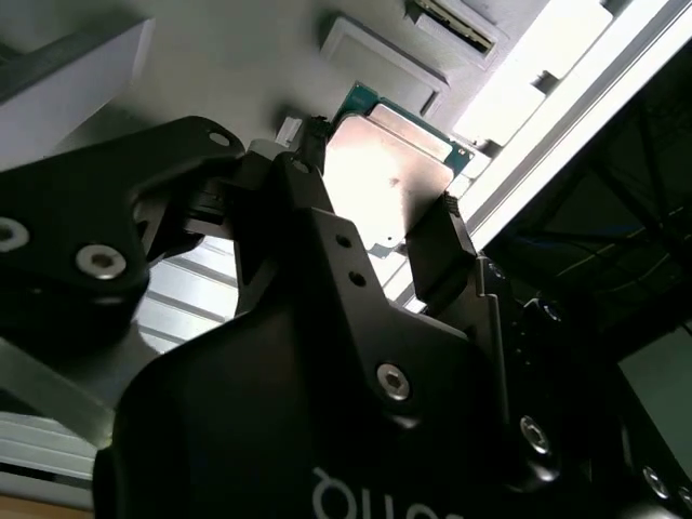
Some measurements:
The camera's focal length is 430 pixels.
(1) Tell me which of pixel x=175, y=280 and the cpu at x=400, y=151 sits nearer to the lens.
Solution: the cpu at x=400, y=151
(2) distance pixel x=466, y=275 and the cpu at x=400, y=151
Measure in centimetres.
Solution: 4.5cm
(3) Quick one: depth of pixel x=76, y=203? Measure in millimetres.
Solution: 70mm
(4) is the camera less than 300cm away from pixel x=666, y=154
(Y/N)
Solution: Y
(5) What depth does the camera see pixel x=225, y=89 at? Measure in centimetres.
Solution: 20.0cm
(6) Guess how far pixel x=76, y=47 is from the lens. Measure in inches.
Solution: 5.6in
